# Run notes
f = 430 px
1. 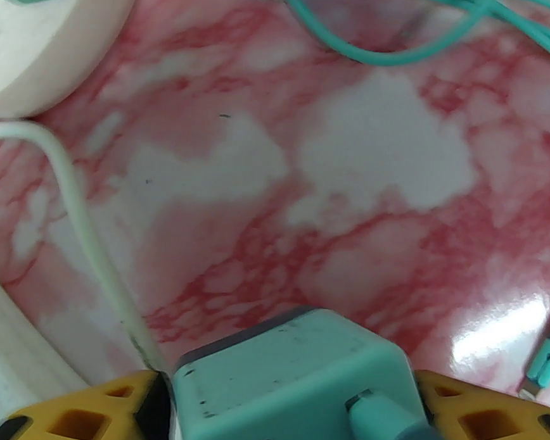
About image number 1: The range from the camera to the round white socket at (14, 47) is 4 in.
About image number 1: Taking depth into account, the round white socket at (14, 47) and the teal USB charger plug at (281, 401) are 5 in apart.
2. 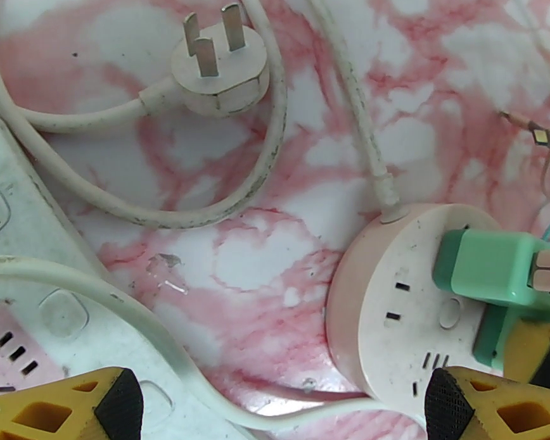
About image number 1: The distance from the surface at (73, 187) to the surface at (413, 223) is 4 in.
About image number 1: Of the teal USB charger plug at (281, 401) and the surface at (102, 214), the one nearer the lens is the teal USB charger plug at (281, 401).
